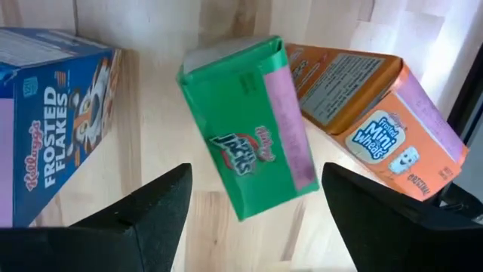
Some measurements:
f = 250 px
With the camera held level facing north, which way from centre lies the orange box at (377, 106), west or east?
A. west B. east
B.
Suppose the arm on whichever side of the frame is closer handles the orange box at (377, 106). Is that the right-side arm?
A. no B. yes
B.
